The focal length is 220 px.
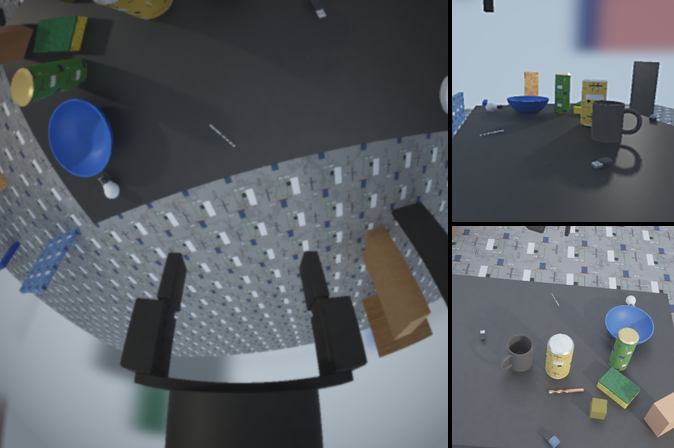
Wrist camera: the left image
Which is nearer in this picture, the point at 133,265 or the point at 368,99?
the point at 368,99

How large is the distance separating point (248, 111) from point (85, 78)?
0.941 feet

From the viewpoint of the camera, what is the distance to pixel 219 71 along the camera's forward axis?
26.1 cm

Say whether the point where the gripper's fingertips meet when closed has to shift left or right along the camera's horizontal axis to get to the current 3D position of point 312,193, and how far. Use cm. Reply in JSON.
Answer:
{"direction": "right", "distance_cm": 57.8}

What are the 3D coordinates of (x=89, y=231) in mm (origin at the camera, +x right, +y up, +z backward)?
(-1208, -70, -1685)

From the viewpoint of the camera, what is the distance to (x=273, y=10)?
0.189 metres

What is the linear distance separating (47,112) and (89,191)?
19.8 centimetres

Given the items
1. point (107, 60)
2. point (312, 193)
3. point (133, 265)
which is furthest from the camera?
point (133, 265)

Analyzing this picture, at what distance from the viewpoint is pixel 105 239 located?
173.4 centimetres

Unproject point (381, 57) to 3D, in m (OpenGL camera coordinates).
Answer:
(0.246, 0.271, -0.204)

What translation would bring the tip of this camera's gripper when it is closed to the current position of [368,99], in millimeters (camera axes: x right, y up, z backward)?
(223, 233, -124)

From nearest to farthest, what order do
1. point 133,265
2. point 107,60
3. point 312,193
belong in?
point 107,60, point 312,193, point 133,265

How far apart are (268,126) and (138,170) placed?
24.7 centimetres

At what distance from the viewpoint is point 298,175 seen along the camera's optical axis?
125.4 centimetres

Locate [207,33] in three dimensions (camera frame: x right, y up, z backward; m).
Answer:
(-0.029, 0.270, -0.221)

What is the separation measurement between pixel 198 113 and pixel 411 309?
61.23 inches

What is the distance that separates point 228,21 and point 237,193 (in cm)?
117.3

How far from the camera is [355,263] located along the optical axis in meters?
1.805

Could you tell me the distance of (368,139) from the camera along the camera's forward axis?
1.001ft

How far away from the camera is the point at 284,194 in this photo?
135.7cm

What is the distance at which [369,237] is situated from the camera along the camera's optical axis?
1.513 metres

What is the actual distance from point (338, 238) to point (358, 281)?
2.876 ft

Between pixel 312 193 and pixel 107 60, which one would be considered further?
pixel 312 193

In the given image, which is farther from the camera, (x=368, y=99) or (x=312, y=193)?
(x=312, y=193)

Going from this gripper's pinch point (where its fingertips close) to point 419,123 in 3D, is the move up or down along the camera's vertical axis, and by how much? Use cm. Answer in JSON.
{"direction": "up", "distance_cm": 22.1}

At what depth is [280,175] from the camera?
126.9 centimetres

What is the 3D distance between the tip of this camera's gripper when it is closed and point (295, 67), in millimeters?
293
